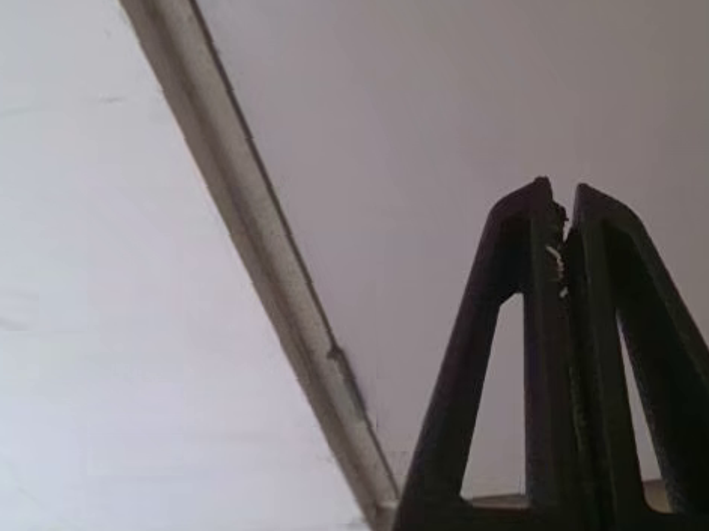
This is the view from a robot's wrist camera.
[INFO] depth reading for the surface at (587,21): 64 cm
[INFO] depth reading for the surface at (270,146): 74 cm
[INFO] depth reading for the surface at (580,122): 70 cm
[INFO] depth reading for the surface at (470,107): 70 cm
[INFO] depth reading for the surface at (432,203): 77 cm
